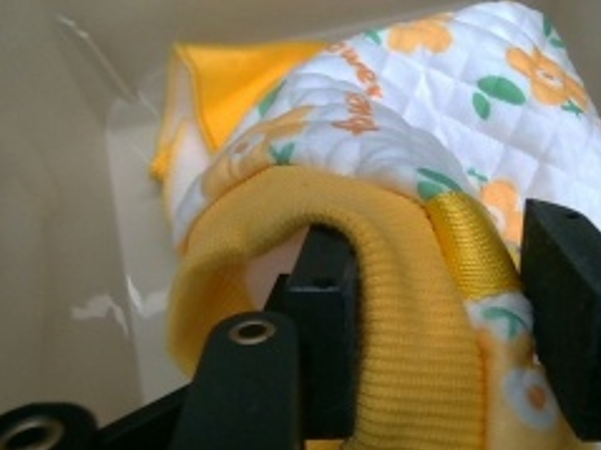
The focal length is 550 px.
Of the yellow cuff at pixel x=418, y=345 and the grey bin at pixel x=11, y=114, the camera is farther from the grey bin.
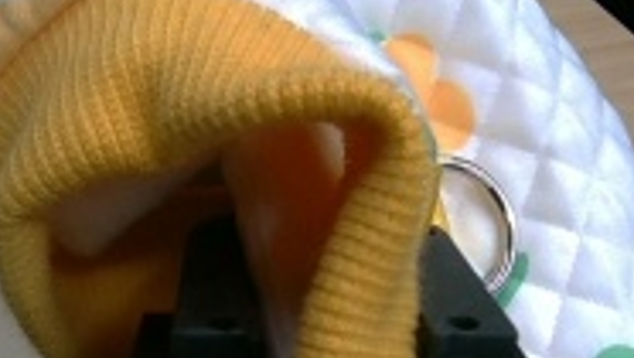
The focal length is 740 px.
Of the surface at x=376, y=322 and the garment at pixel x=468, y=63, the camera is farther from the garment at pixel x=468, y=63.
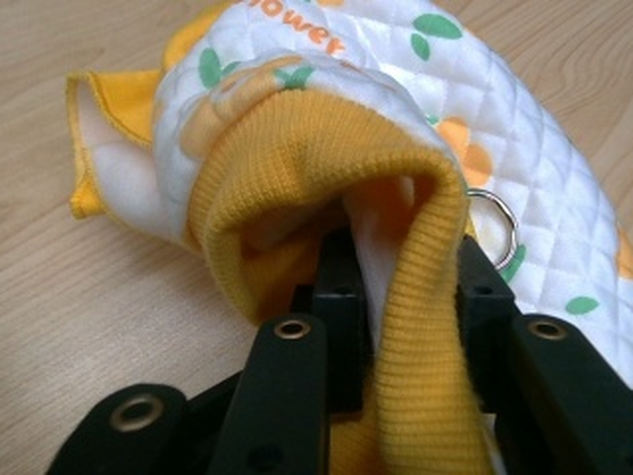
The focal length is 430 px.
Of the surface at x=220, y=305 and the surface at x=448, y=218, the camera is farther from the surface at x=220, y=305.
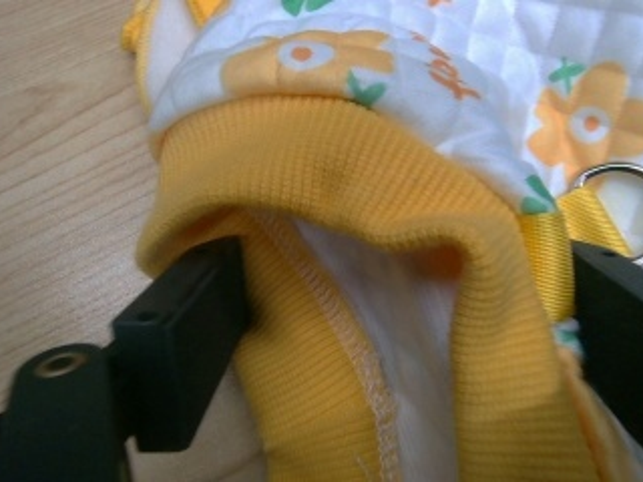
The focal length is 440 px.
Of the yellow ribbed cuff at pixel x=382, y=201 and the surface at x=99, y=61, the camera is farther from the surface at x=99, y=61.
